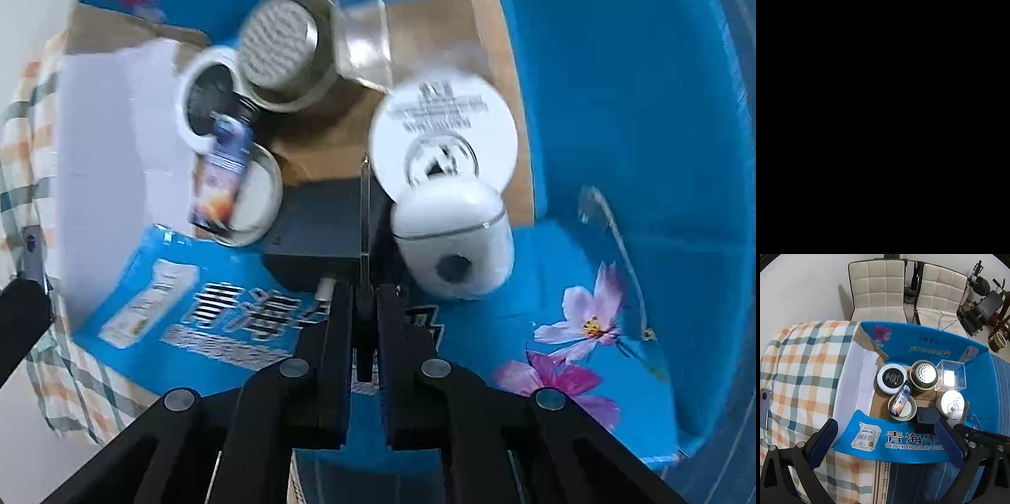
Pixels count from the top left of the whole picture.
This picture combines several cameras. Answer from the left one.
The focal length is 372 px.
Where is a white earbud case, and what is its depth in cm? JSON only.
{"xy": [451, 239], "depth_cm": 13.3}
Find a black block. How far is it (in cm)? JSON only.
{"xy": [324, 239], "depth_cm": 16.1}
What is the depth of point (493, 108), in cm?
15.5
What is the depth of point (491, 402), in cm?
6.5
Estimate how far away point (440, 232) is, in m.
0.13
